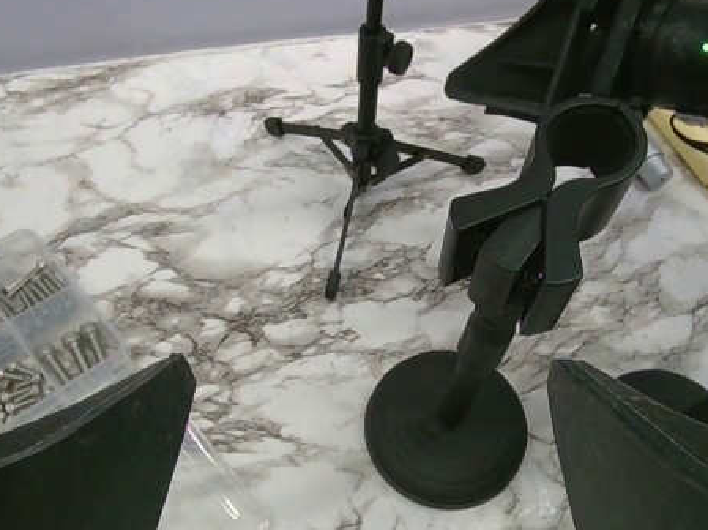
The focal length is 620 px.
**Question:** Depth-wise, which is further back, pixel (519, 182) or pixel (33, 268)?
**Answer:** Looks like pixel (33, 268).

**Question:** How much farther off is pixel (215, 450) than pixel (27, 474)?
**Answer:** Around 31.1 centimetres, I think.

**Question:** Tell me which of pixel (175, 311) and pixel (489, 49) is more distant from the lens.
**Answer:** Pixel (175, 311) is further away.

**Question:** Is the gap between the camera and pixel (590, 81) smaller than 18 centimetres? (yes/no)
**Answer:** No.

